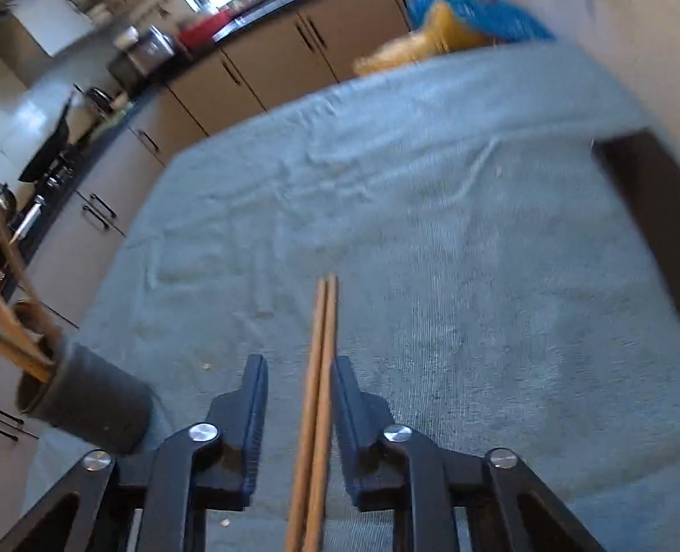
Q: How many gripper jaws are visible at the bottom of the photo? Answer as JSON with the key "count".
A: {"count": 2}
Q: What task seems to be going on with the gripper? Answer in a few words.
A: Picking up wooden sticks
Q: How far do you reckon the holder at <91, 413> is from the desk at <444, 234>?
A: It's about 29.3 cm.
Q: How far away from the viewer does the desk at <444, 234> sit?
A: It's 24.2 cm away.
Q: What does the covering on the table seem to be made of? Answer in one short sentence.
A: It seems to be made of fabric.
